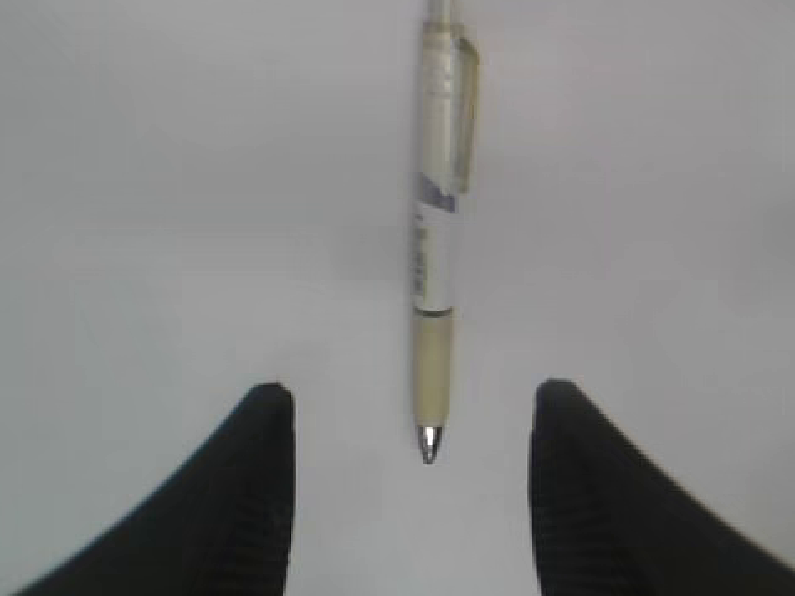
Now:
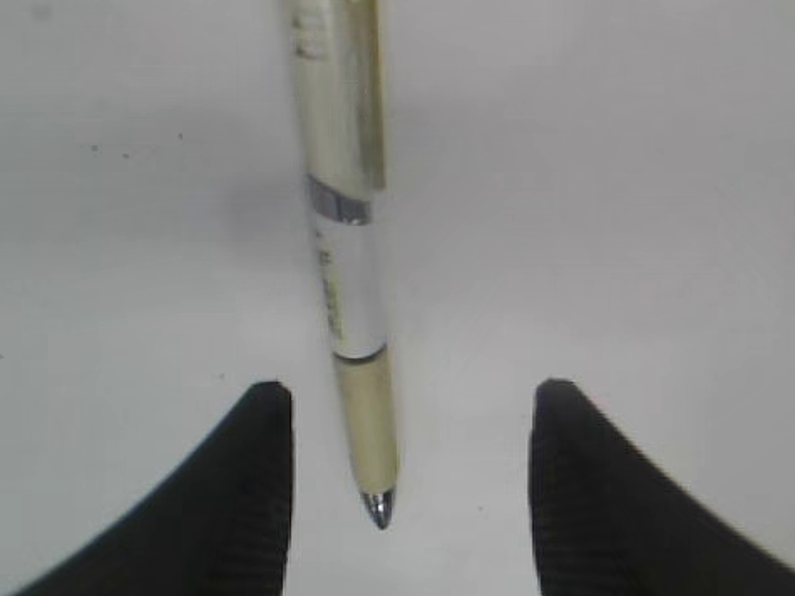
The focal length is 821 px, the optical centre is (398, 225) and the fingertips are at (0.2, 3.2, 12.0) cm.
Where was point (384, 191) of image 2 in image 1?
[467, 195]
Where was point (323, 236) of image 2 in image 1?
[422, 218]
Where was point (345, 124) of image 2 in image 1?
[450, 143]
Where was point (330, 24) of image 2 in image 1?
[452, 76]
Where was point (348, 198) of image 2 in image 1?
[444, 192]
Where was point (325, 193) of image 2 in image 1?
[428, 186]
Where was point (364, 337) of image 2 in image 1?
[441, 296]
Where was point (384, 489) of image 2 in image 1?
[436, 424]
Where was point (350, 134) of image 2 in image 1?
[452, 149]
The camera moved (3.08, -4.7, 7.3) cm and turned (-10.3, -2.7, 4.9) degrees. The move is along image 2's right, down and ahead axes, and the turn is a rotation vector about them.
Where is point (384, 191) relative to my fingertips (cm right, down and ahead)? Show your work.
Same point in image 1: (467, 195)
Lens distortion: small
Corrected for the turn = (467, 195) rotated by (10.3, 2.7, -4.9) degrees = (499, 36)
Parallax in y = 36 - 191 = -155 px
Pixels from centre = 36 - 225 = -189 px
Depth = (focal length * move down - pixels from centre * move ahead) / parallax = (821 * (-4.7) - (-189) * 7.3) / (-155) = (-3858.7 - (-1379.7)) / (-155) = -2479 / (-155) = 16.0 cm
Right of the camera = (x - centre x) * depth / focal length = (384 - 398) * 16.0 / 821 = -0.3 cm
Down from the camera = (y - centre y) * depth / focal length = (191 - 225) * 16.0 / 821 = -0.7 cm
From the fingertips = (right, down, depth) - fingertips = (-0.3, -0.7, 16.0) - (0.2, 3.2, 12.0) = (-0.5, -3.9, 4.0) cm
Between the fingers? no
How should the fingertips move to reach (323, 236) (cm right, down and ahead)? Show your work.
Same point in image 1: (422, 218)
Lens distortion: small
Corrected for the turn = (422, 218) rotated by (10.3, 2.7, -4.9) degrees = (455, 65)
Parallax in y = 65 - 236 = -171 px
Pixels from centre = 65 - 225 = -160 px
Depth = (focal length * move down - pixels from centre * move ahead) / parallax = (821 * (-4.7) - (-160) * 7.3) / (-171) = (-3858.7 - (-1168)) / (-171) = -2690.7 / (-171) = 15.7 cm
Right of the camera = (x - centre x) * depth / focal length = (323 - 398) * 15.7 / 821 = -1.4 cm
Down from the camera = (y - centre y) * depth / focal length = (236 - 225) * 15.7 / 821 = 0.2 cm
From the fingertips = (right, down, depth) - fingertips = (-1.4, 0.2, 15.7) - (0.2, 3.2, 12.0) = (-1.6, -3.0, 3.7) cm
Between the fingers? no
